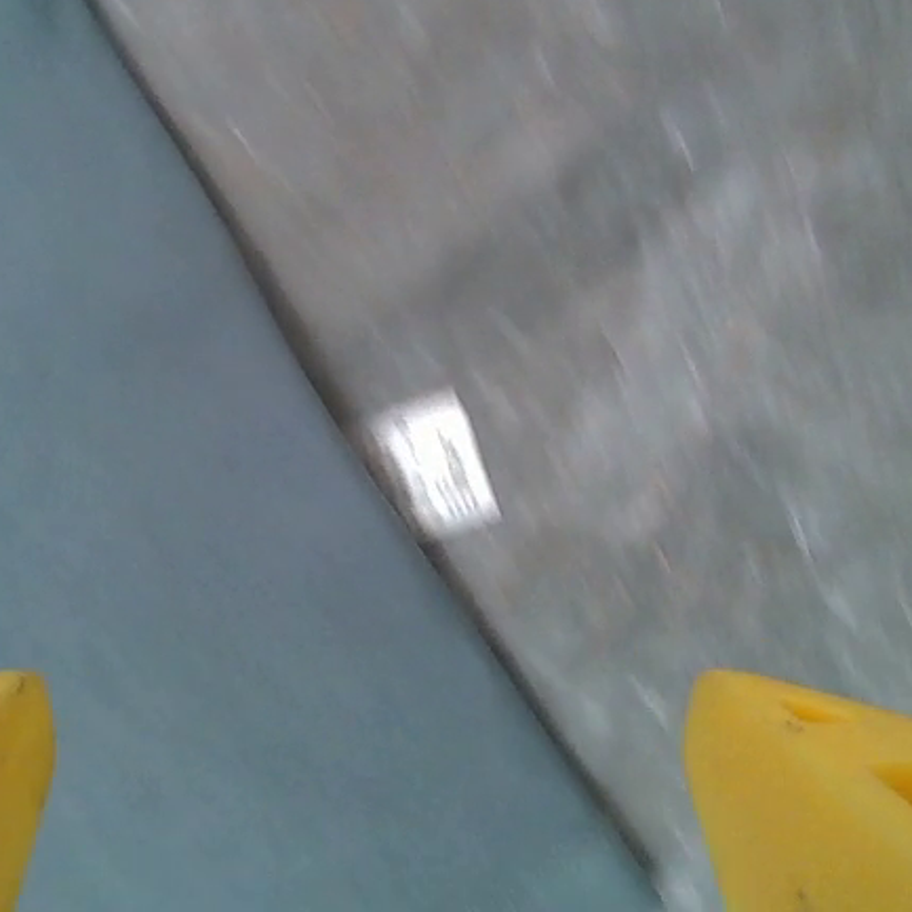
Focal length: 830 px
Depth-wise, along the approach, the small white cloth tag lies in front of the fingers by 12.2 centimetres.
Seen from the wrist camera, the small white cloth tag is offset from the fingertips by 1.8 centimetres right.
